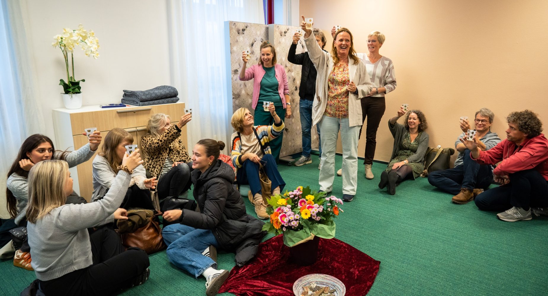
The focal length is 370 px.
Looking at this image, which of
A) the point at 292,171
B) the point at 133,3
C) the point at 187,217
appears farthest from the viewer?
the point at 292,171

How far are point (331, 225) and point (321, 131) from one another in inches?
52.3

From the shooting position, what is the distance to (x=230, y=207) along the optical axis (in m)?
2.59

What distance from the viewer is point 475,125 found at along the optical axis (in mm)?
4023

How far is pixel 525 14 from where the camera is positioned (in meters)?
3.78

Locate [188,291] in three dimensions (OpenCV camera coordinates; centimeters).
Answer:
(-52, 86, 224)

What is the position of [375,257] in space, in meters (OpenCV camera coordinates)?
(0.70, 0.76, 2.58)

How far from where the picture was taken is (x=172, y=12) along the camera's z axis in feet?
13.7

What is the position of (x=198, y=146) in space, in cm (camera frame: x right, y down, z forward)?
(-50, -1, 247)

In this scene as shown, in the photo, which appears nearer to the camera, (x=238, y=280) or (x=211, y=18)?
(x=238, y=280)

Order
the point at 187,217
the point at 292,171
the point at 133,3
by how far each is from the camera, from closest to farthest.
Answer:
the point at 187,217 → the point at 133,3 → the point at 292,171

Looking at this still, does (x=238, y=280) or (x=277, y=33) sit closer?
(x=238, y=280)

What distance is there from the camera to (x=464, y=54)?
4.20 meters

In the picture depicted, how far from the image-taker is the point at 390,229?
9.89ft

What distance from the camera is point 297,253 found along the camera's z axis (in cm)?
246

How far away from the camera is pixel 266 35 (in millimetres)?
4836

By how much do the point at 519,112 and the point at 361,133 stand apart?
226 centimetres

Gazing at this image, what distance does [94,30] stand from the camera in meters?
3.68

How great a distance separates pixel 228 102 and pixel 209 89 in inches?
12.0

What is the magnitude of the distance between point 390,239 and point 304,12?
12.7ft

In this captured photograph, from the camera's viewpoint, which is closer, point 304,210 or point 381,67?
point 304,210

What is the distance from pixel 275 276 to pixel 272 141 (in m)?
2.44

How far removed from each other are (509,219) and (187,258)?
266 centimetres
